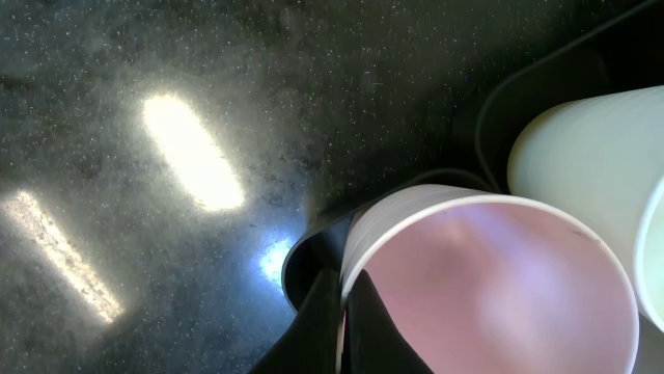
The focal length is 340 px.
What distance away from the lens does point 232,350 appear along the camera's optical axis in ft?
0.621

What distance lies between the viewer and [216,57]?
157mm

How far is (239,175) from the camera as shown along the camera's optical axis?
16.9cm

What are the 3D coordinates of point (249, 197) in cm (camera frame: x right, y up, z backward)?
(-3.8, -0.5, -17.1)

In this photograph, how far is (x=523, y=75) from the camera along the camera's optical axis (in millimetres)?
156

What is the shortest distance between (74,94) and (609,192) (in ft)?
0.720

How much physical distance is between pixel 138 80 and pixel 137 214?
0.066m

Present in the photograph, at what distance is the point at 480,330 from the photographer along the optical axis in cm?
13.5

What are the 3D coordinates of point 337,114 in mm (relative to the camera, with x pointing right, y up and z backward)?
(6, 36, -164)

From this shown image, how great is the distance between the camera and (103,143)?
163mm

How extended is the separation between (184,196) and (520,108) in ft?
0.565

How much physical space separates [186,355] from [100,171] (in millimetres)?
111

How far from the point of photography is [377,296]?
8.2cm

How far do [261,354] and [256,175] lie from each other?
0.340 feet

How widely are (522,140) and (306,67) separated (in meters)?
0.106

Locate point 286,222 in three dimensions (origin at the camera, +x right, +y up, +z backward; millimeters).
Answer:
(-20, -18, -175)

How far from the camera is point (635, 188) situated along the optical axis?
0.314ft

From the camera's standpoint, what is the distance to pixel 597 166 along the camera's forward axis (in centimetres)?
11.0
